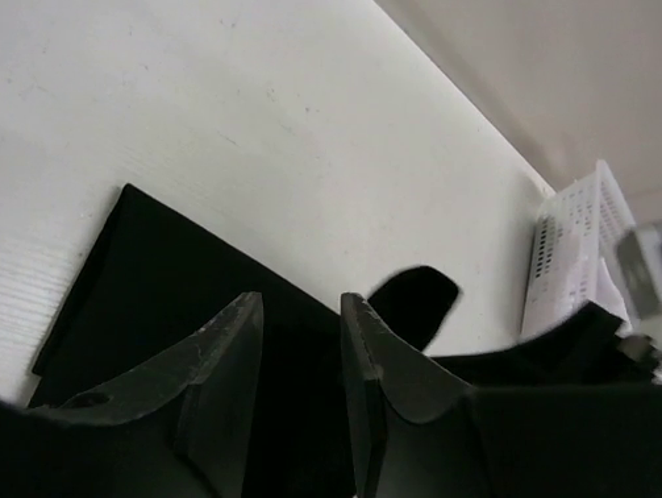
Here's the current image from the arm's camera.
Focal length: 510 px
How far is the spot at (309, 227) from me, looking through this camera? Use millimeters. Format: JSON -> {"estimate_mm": 423}
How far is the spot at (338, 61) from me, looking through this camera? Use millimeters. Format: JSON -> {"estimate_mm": 501}
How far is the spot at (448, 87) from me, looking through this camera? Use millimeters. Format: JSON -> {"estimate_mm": 664}
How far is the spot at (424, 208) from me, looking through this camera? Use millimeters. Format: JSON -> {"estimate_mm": 562}
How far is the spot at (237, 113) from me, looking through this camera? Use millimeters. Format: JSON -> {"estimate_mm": 389}
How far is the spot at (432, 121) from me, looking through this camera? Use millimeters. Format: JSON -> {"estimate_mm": 615}
